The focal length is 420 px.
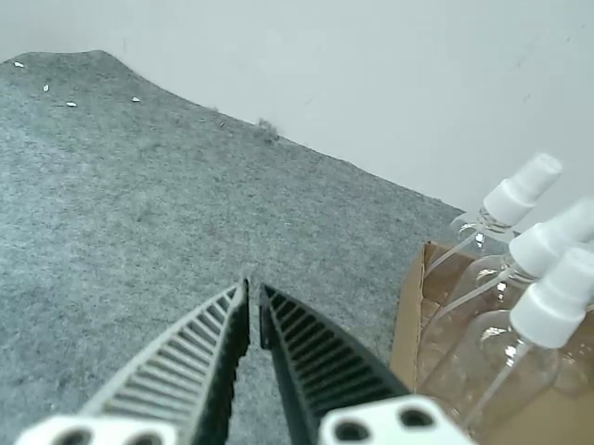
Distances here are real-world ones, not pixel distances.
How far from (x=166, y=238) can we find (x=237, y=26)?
0.258 metres

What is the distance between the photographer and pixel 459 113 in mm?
421

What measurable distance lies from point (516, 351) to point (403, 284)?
0.108 m

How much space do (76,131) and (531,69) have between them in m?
0.401

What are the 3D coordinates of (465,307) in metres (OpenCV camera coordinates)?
(0.093, 0.044, 0.232)

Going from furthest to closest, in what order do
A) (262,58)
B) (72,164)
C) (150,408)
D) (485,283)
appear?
(262,58)
(72,164)
(485,283)
(150,408)

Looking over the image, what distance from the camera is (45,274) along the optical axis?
242 millimetres

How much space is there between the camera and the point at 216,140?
1.186 feet

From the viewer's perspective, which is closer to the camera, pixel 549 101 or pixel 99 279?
pixel 99 279

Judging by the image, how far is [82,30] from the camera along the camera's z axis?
18.02 inches

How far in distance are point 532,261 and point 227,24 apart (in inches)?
14.34

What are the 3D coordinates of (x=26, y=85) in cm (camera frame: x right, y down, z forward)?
(-23.7, -12.5, 36.9)

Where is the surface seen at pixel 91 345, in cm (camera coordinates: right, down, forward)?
(-10.7, 6.1, 21.9)

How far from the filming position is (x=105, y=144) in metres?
0.332

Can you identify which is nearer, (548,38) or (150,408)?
(150,408)

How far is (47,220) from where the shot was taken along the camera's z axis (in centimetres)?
27.0

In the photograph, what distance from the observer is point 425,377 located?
23.6cm

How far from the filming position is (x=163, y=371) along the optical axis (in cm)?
9.0

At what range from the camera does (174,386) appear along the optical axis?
0.086 m

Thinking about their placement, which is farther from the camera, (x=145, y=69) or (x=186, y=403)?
(x=145, y=69)

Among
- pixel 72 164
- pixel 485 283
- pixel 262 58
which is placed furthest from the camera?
pixel 262 58

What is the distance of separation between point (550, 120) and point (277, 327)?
410mm

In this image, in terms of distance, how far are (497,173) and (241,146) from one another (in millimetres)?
268
